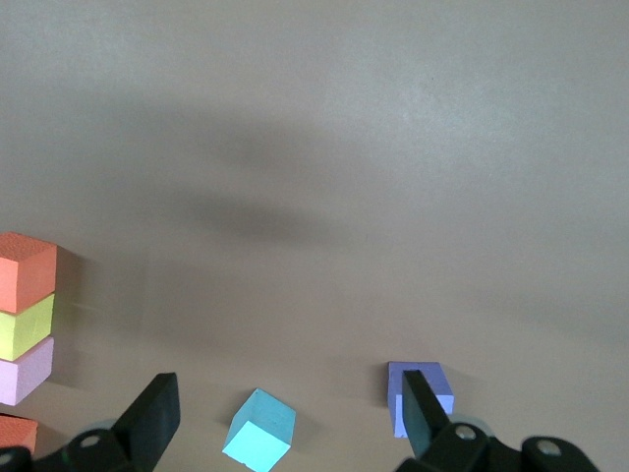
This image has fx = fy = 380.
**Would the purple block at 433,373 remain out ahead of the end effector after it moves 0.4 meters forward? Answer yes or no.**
no

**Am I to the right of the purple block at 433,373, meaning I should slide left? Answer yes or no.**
no

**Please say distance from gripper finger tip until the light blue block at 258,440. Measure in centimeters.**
33 centimeters

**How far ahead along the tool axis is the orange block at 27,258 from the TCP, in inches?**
10 inches

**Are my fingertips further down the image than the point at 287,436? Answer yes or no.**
no

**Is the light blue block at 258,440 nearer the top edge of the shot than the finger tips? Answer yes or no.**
no

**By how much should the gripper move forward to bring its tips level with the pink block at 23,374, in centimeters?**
27 centimeters

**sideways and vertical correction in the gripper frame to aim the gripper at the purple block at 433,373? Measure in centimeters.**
15 centimeters right, 13 centimeters down

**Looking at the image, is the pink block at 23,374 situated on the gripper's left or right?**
left

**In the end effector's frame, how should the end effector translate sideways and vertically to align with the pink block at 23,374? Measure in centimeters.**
33 centimeters left, 13 centimeters down

